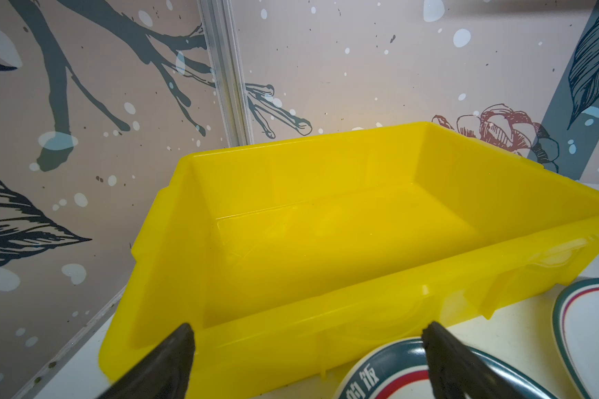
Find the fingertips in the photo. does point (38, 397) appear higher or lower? lower
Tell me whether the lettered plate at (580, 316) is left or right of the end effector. right
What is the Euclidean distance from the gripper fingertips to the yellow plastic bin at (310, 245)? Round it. 19 cm
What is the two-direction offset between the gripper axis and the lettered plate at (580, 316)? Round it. right 24 cm, down 9 cm
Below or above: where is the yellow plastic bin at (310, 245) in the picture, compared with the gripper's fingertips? above
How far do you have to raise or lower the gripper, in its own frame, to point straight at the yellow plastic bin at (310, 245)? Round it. down 9 cm
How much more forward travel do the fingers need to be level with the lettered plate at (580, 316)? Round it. 7 cm
